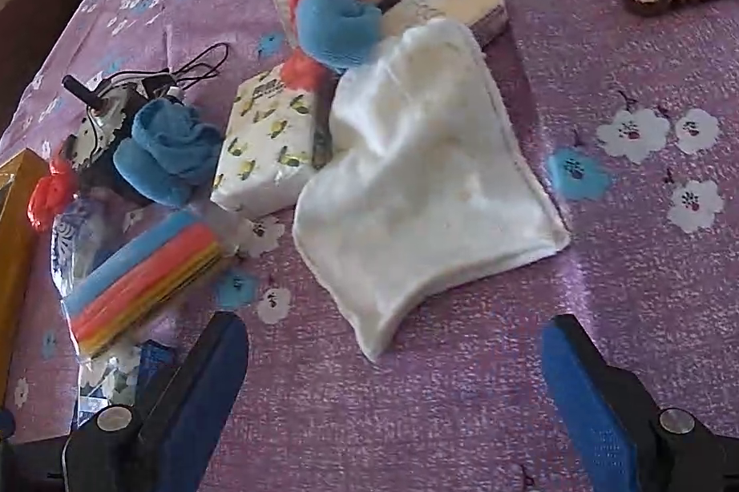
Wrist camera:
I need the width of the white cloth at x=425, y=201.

Somewhere near 0.095 meters.

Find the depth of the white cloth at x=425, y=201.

Estimated at 0.179 meters.

